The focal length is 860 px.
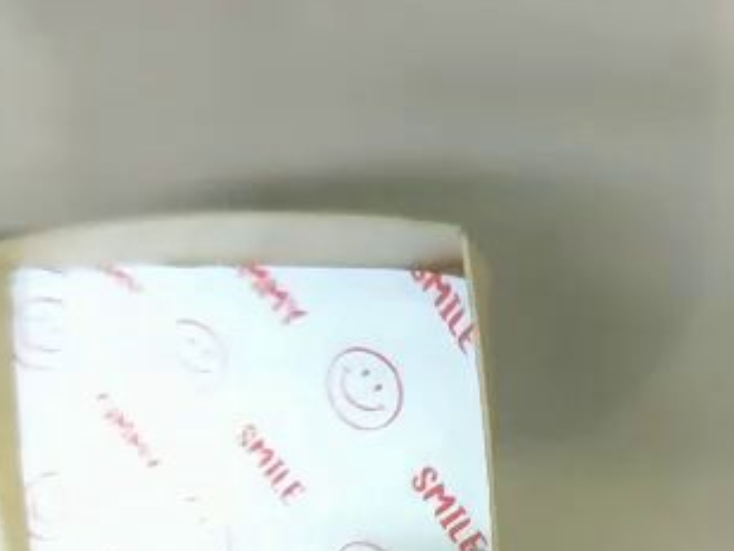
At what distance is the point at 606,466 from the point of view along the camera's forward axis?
0.26 meters

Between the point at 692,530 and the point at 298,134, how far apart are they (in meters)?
0.18

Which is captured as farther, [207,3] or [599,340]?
[207,3]

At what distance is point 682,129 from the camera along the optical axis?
0.810 ft

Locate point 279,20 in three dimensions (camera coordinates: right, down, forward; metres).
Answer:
(-0.031, -0.087, 0.285)

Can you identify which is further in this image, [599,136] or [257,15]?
[257,15]

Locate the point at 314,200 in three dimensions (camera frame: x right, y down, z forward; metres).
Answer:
(-0.017, -0.025, 0.284)

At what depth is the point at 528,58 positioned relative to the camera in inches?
10.24

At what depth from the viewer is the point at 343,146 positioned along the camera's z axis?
0.28 meters

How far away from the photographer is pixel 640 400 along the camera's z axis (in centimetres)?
25.6

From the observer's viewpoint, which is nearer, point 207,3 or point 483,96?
point 483,96

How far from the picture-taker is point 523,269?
0.27m

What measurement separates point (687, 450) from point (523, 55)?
134 millimetres

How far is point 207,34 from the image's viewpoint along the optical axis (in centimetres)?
29.4

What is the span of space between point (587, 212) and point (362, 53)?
0.292 feet

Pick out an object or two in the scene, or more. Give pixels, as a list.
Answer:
- paper-lined box (252, 492)

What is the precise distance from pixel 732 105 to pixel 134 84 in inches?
8.04

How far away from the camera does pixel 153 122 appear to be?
302 mm
